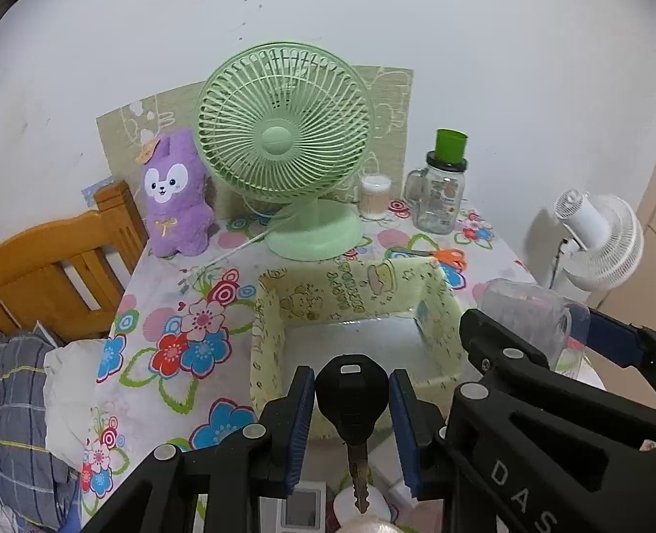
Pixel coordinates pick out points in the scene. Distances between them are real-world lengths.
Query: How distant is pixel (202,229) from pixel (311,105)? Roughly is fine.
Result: Somewhere around 0.31 m.
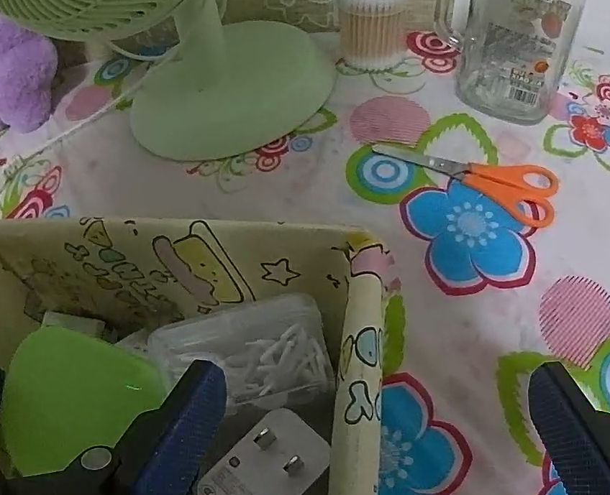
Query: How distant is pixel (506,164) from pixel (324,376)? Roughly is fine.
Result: Somewhere around 0.21 m.
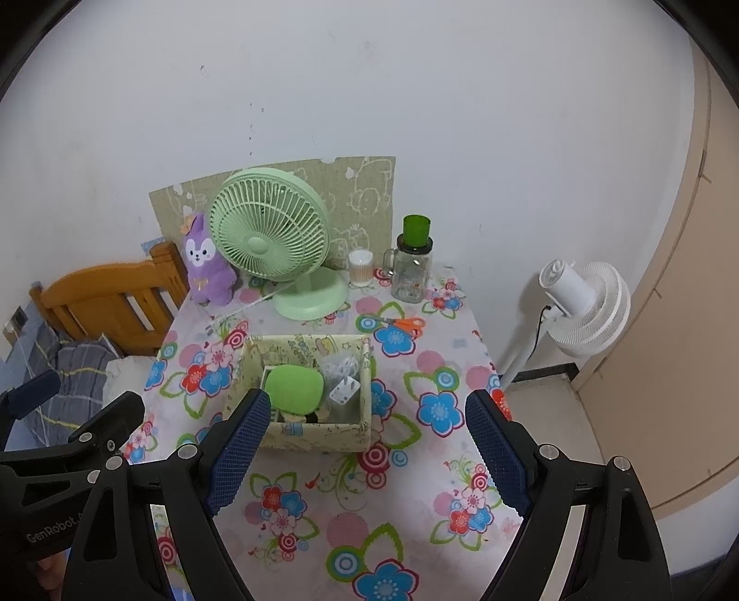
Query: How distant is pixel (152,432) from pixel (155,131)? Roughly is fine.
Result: Somewhere around 0.63 m.
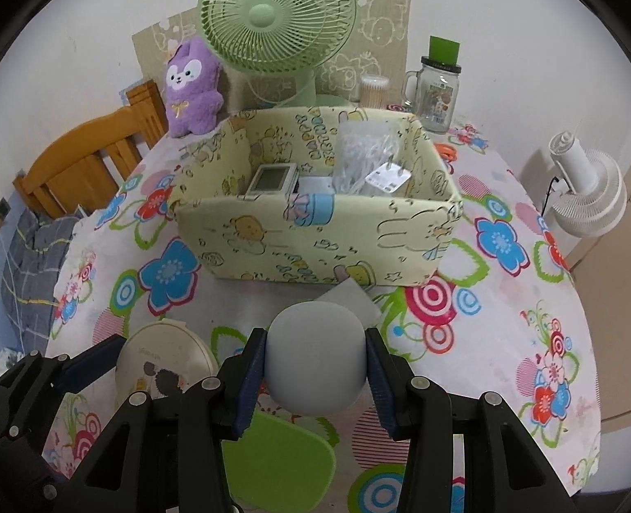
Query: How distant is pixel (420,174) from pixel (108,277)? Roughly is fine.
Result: Somewhere around 0.36 m.
